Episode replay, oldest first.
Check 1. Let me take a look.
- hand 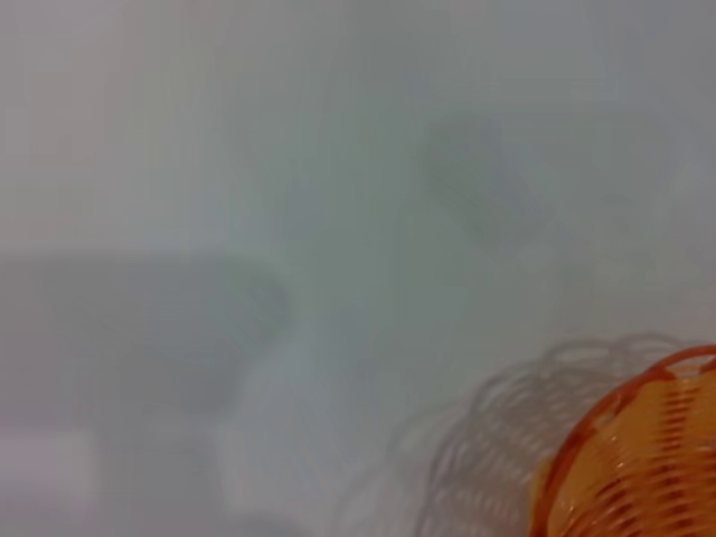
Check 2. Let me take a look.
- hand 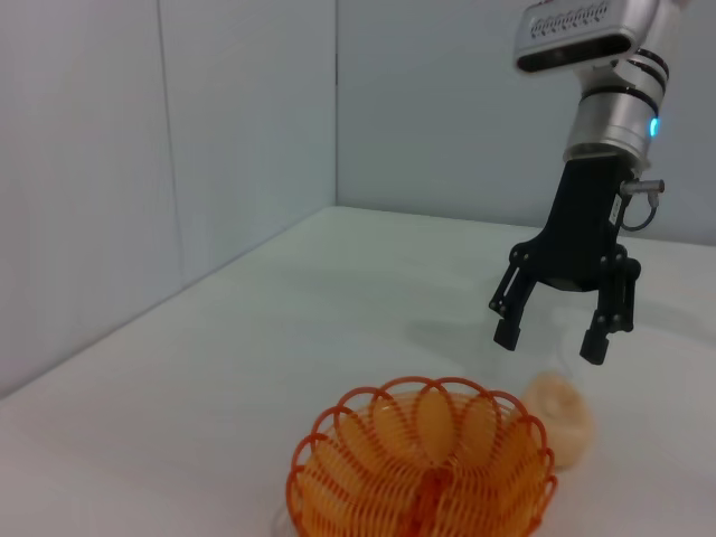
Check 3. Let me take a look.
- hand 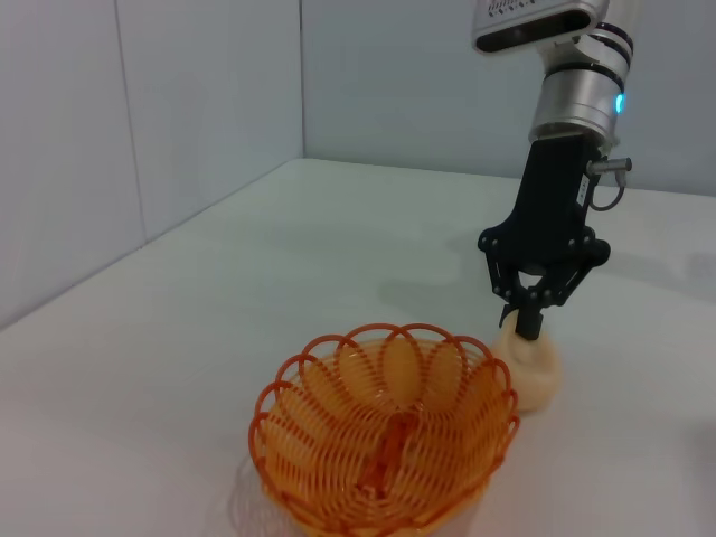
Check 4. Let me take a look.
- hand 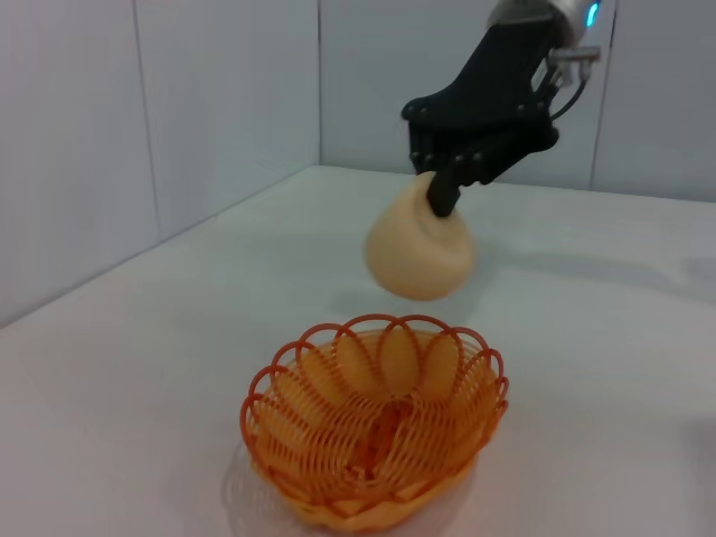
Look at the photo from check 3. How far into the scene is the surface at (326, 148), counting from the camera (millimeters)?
988 mm.
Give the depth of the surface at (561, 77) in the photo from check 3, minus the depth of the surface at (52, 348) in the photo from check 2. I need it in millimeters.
-93 mm.
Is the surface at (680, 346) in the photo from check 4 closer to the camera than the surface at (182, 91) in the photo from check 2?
Yep.
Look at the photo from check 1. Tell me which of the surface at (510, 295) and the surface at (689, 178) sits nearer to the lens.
The surface at (510, 295).
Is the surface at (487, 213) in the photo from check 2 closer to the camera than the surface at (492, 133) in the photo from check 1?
Nope.
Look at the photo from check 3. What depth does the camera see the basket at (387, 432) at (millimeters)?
395 mm.
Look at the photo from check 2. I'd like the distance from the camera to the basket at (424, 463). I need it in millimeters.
414 mm.
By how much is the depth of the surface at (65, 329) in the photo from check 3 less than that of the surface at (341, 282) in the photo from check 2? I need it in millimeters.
206 mm.
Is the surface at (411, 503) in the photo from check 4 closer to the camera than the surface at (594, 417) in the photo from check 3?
Yep.
